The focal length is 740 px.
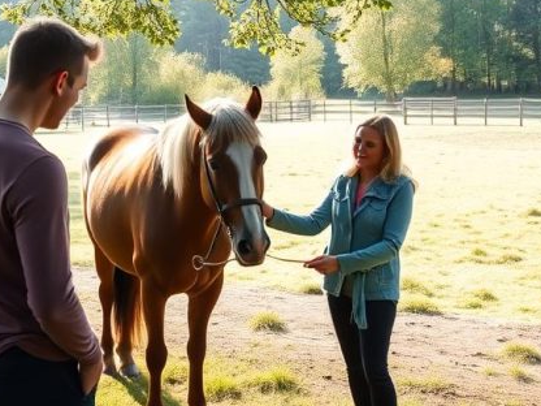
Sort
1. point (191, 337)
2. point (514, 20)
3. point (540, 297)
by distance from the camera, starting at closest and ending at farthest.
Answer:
point (191, 337)
point (540, 297)
point (514, 20)

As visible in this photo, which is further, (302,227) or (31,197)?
(302,227)

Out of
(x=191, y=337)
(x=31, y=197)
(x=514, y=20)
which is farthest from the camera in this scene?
(x=514, y=20)

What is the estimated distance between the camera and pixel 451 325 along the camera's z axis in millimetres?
6079

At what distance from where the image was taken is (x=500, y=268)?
7.95 meters

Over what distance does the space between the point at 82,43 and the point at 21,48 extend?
183 mm

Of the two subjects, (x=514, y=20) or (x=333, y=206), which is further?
(x=514, y=20)

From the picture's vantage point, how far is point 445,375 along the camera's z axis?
16.3 ft

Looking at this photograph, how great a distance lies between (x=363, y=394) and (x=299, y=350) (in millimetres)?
1742

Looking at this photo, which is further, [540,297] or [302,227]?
[540,297]

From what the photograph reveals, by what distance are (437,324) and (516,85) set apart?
54455 millimetres

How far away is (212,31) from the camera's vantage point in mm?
77735

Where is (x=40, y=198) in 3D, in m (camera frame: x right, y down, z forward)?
(-0.57, -0.01, 1.88)

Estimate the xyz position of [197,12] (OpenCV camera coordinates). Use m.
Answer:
(-7.73, -20.19, 77.50)

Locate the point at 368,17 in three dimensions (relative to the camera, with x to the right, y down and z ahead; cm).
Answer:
(590, -1112, 4358)

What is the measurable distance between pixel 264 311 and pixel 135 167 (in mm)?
2131

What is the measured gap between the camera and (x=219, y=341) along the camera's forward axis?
5.74 meters

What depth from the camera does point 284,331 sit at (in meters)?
5.99

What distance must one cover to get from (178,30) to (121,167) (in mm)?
2996

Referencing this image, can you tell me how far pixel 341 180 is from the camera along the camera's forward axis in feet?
12.1

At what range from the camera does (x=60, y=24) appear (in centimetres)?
207

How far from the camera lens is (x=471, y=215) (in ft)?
36.6

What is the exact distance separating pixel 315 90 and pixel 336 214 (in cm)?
4608
